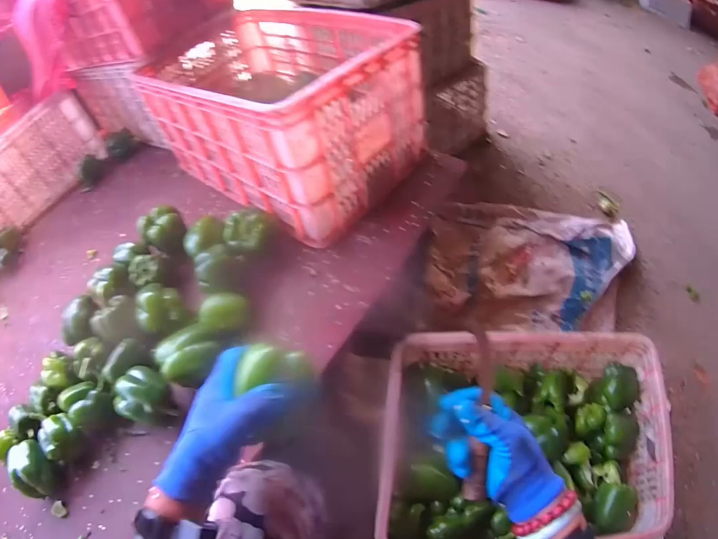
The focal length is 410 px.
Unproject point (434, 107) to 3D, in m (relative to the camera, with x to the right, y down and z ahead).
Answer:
(0.251, -0.503, 1.197)

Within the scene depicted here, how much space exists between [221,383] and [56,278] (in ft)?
2.341

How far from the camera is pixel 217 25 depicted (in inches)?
32.33

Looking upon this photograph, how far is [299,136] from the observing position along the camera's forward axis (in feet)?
1.759

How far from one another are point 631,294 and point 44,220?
1684 millimetres

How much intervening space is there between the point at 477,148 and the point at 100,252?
49.57 inches

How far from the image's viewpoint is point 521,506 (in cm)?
32.0

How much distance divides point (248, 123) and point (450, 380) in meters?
0.539

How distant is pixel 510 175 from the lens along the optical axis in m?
1.332

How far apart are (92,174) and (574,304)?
53.09 inches

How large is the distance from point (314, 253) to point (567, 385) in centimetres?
53.4

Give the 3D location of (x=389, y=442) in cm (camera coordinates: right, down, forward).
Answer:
(5.4, 25.7, 58.1)

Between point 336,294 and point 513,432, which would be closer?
point 513,432

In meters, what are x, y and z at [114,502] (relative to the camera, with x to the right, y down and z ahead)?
(-0.352, 0.349, 0.457)

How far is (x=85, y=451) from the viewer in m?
0.495

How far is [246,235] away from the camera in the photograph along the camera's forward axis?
2.167ft

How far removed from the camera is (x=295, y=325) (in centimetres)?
61.1

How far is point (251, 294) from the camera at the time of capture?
66.9 cm

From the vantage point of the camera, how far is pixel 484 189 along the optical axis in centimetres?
131.9
